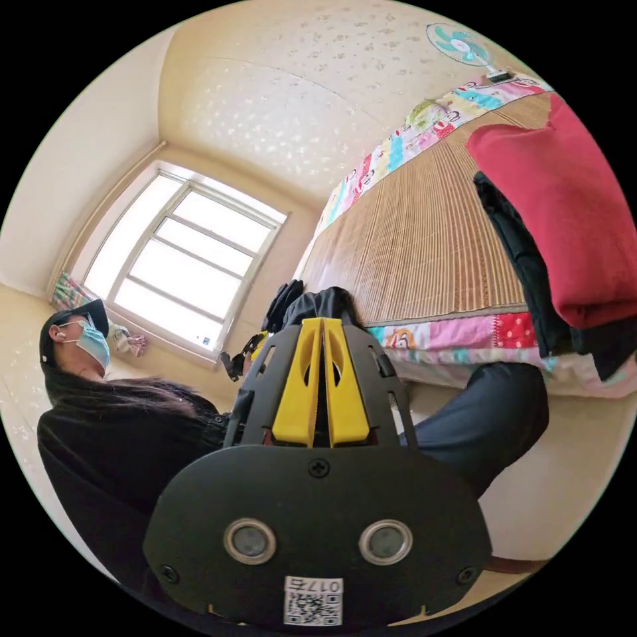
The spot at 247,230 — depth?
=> Depth: 200.6 centimeters.
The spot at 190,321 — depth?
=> Depth: 167.0 centimeters.
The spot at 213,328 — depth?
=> Depth: 176.9 centimeters.
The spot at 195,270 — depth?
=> Depth: 172.2 centimeters.
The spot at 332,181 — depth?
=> Depth: 166.3 centimeters.
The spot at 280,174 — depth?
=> Depth: 172.5 centimeters.
